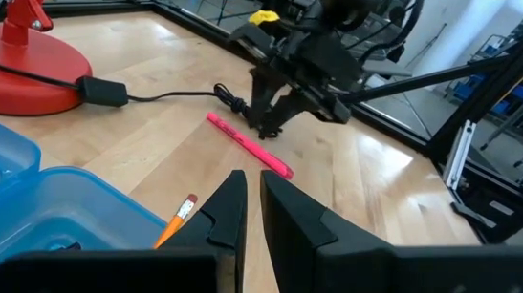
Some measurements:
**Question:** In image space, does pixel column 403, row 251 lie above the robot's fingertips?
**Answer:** No.

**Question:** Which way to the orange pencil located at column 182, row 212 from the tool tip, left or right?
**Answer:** Left, that's it.

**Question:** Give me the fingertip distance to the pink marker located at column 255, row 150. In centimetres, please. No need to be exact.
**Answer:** My estimate: 29 cm.

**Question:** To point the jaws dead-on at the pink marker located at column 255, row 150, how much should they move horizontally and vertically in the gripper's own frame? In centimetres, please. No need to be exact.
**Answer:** The gripper should go 3 cm right and 11 cm down.

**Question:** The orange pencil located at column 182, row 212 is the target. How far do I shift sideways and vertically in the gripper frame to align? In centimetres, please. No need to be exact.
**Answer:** Shift 4 cm left and 7 cm down.

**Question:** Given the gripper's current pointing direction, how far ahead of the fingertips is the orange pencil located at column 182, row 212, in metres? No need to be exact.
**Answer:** 0.07 m ahead.

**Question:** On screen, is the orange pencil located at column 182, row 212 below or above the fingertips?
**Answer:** The orange pencil located at column 182, row 212 appears below the fingertips in the 2D image.

